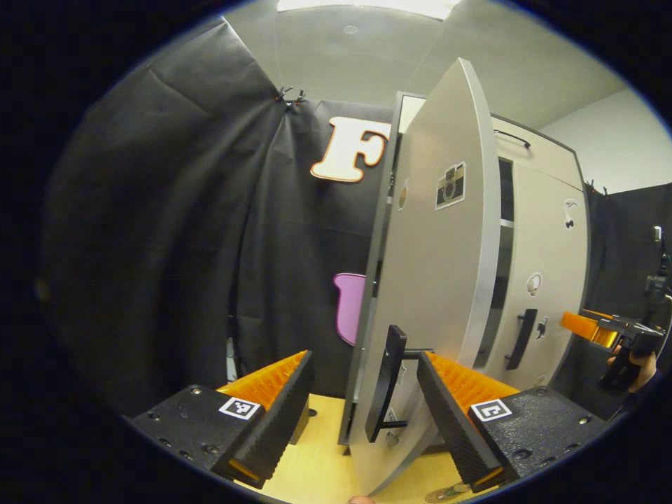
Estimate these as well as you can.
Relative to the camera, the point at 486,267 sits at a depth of 4.0 in.
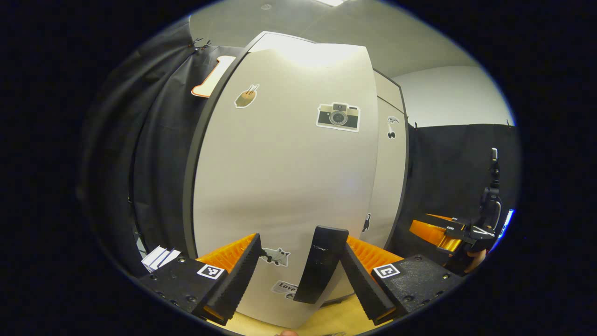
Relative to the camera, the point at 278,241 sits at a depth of 6.2 in.
